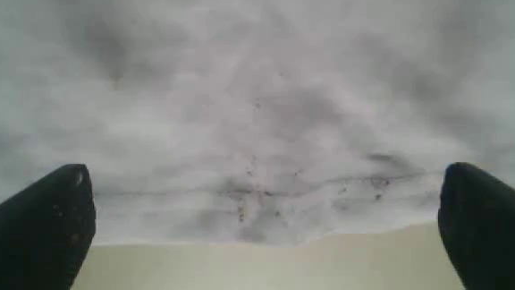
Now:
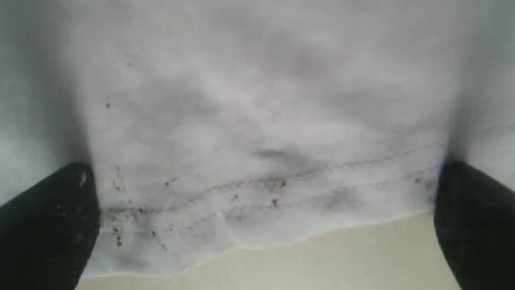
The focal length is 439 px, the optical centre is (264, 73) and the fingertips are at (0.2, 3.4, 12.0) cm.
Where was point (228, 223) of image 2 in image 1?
[334, 210]
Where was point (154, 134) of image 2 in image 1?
[290, 132]
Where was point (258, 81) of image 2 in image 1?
[380, 97]
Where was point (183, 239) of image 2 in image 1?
[299, 220]
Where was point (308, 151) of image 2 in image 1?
[412, 159]
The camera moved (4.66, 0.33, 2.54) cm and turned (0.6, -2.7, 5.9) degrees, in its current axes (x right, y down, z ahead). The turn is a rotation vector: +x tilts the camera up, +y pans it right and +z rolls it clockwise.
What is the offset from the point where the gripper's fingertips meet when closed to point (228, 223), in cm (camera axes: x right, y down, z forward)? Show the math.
In image 1: (334, 210)
Lens distortion: small
Corrected for the turn = (334, 210) rotated by (-0.6, 2.7, -5.9) degrees = (370, 207)
Parallax in x = 370 - 228 = 142 px
Pixels from centre = 370 - 264 = 106 px
Depth = (focal length * move right - pixels from centre * move ahead) / parallax = (439 * 4.66 - 106 * 2.54) / 142 = (2045.74 - 269.24) / 142 = 1776.5 / 142 = 12.5 cm
Right of the camera = (x - centre x) * depth / focal length = (228 - 264) * 12.5 / 439 = -1.0 cm
Down from the camera = (y - centre y) * depth / focal length = (223 - 73) * 12.5 / 439 = 4.3 cm
From the fingertips = (right, down, depth) - fingertips = (-1.0, 4.3, 12.5) - (0.2, 3.4, 12.0) = (-1.2, 0.9, 0.5) cm
Is that point where the fingertips would close? maybe
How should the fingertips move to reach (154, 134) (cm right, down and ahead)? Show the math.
In image 1: (290, 132)
Lens distortion: small
Corrected for the turn = (290, 132) rotated by (-0.6, 2.7, -5.9) degrees = (317, 133)
Parallax in x = 317 - 154 = 163 px
Pixels from centre = 317 - 264 = 53 px
Depth = (focal length * move right - pixels from centre * move ahead) / parallax = (439 * 4.66 - 53 * 2.54) / 163 = (2045.74 - 134.62) / 163 = 1911.12 / 163 = 11.7 cm
Right of the camera = (x - centre x) * depth / focal length = (154 - 264) * 11.7 / 439 = -2.9 cm
Down from the camera = (y - centre y) * depth / focal length = (134 - 73) * 11.7 / 439 = 1.6 cm
From the fingertips = (right, down, depth) - fingertips = (-2.9, 1.6, 11.7) - (0.2, 3.4, 12.0) = (-3.1, -1.8, -0.3) cm
Is that point where the fingertips would close? maybe
